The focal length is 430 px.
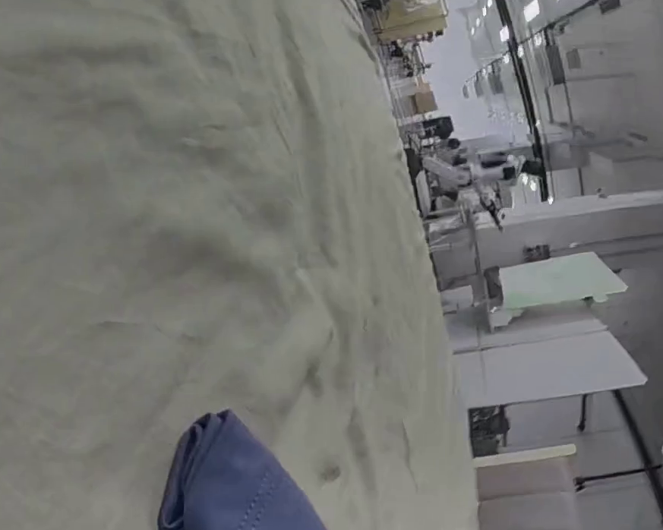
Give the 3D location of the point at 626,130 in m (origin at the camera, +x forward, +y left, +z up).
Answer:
(6.697, -5.431, 2.756)

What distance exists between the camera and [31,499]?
77 millimetres

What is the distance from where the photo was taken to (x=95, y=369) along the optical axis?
0.110m

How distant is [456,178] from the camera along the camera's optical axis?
410.6cm

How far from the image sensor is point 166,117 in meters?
0.172

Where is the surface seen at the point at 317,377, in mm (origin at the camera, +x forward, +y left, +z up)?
(267, 9, -72)

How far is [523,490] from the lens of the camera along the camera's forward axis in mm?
1169

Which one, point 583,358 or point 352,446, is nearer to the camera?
point 352,446

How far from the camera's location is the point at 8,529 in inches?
2.66

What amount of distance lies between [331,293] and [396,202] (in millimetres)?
511

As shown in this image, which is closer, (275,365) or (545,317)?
(275,365)

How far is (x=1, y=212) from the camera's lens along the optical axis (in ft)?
0.299

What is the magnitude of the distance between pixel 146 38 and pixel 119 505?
185 millimetres

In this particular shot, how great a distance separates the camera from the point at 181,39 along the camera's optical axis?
194 mm

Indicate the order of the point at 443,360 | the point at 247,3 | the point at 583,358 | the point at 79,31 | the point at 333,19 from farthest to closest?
the point at 583,358, the point at 443,360, the point at 333,19, the point at 247,3, the point at 79,31

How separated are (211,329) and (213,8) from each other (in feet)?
0.655

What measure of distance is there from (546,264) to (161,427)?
16.489ft

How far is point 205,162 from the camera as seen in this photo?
19.7 cm

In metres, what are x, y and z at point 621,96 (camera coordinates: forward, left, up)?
(6.548, -5.276, 3.366)

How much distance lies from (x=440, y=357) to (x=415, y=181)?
3.206 meters

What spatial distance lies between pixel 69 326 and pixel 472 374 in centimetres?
354.4

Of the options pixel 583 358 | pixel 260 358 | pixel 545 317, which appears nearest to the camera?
pixel 260 358

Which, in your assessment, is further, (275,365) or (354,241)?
(354,241)
